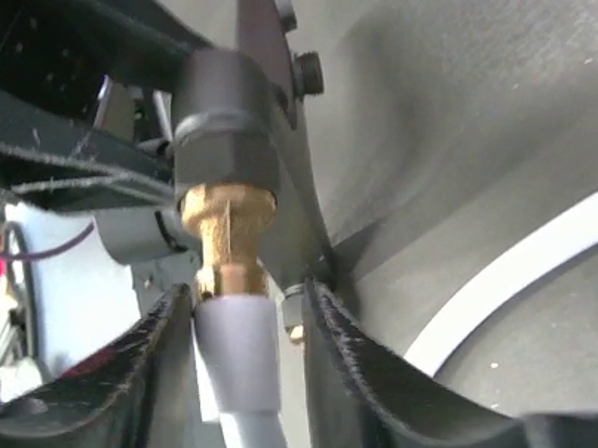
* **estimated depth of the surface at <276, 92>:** 198 millimetres.
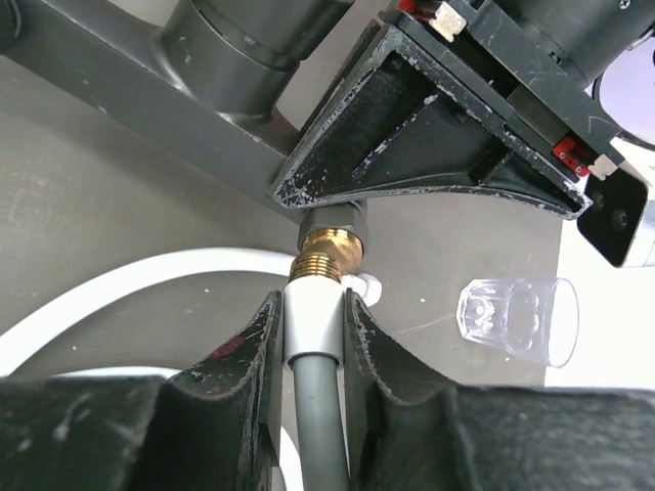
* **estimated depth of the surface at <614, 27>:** 128 millimetres.
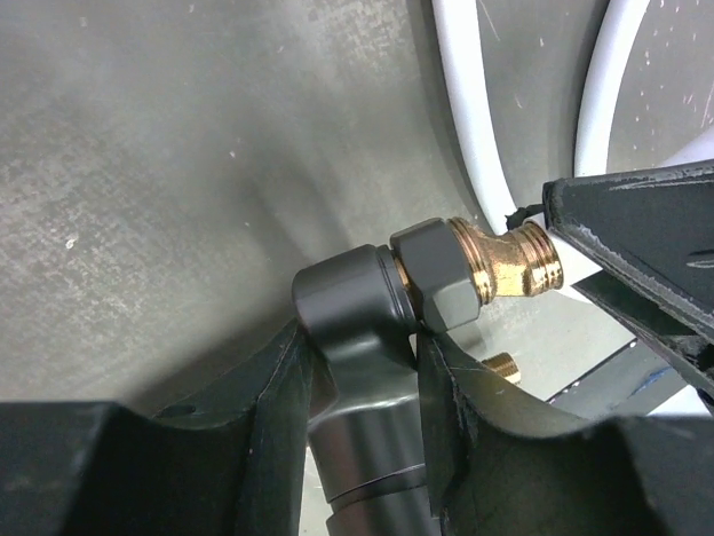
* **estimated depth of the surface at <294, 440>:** 105 millimetres.
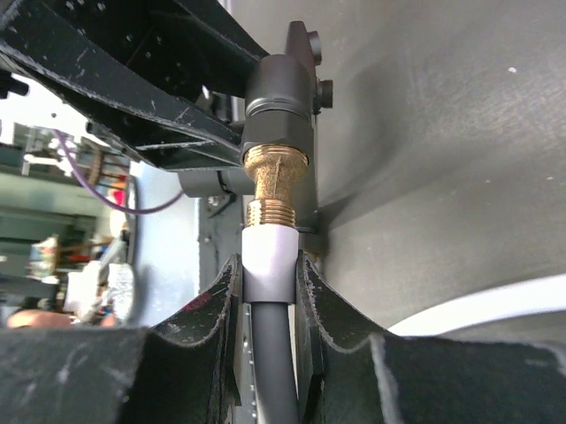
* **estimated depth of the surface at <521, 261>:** 166 millimetres.
